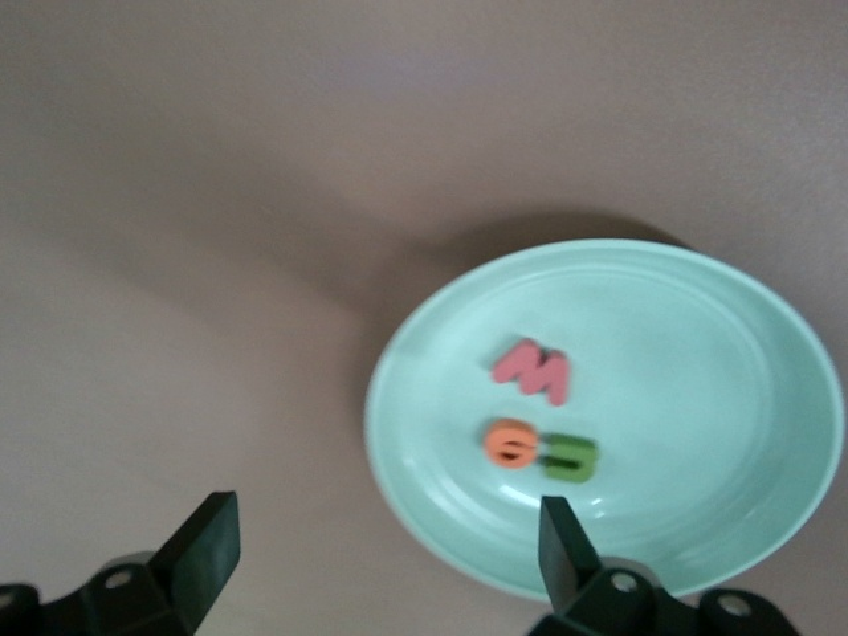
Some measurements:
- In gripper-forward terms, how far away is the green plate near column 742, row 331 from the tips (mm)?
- 45 millimetres more.
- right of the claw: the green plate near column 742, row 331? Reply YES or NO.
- YES
